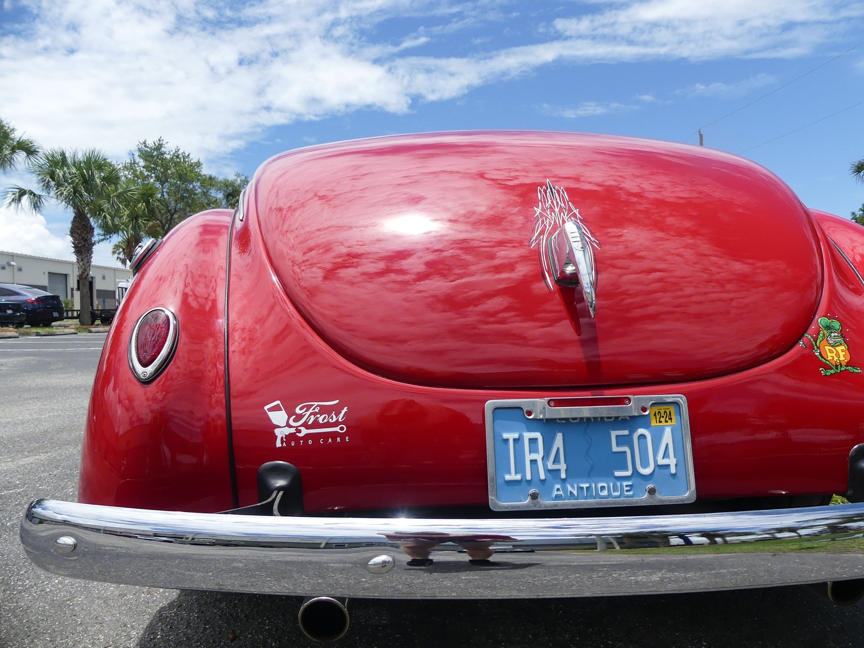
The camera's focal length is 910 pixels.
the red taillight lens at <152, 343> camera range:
1.5 m
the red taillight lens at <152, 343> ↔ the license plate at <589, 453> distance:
0.7 m
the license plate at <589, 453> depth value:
1.4 m
